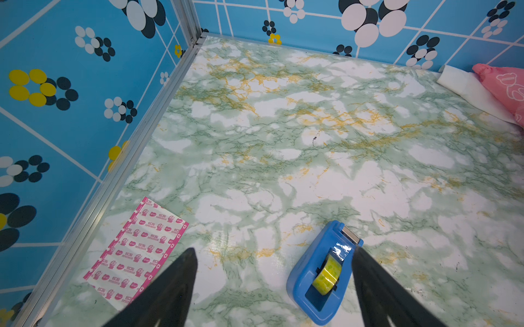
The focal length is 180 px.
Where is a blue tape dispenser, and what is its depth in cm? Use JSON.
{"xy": [321, 274], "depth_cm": 22.1}
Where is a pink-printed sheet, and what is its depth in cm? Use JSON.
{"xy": [133, 258], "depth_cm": 26.5}
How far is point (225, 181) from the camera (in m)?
0.324
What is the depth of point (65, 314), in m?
0.235
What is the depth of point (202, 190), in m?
0.314
